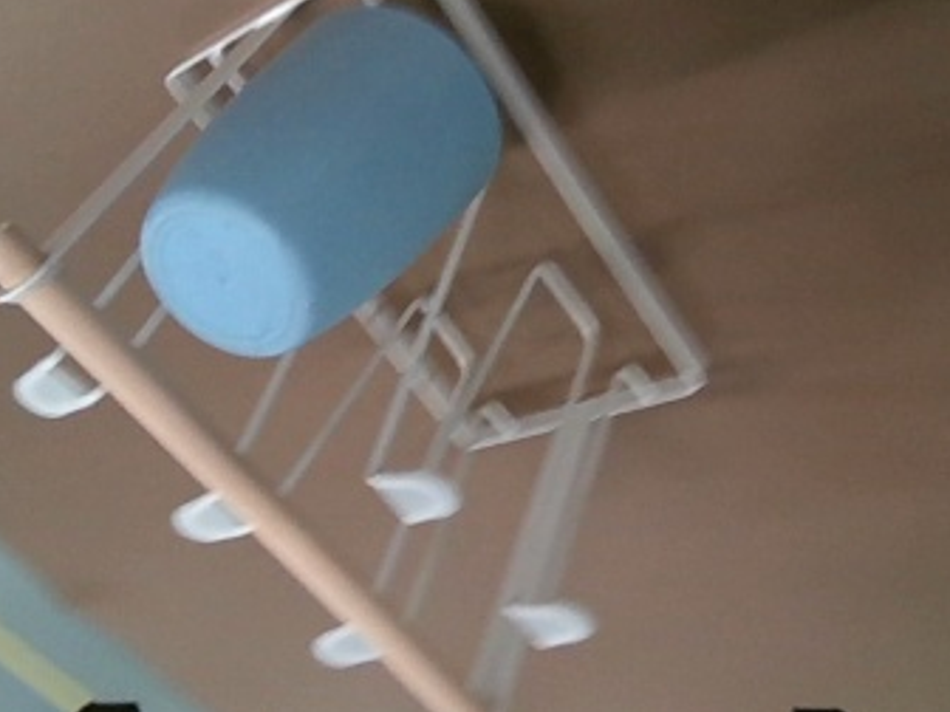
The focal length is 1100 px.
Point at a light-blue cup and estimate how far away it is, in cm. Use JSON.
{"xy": [352, 151], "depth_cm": 31.3}
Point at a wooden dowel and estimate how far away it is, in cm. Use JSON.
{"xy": [7, 255], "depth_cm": 28.2}
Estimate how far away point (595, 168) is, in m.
0.418
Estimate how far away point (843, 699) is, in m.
0.624
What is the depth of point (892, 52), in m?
0.355
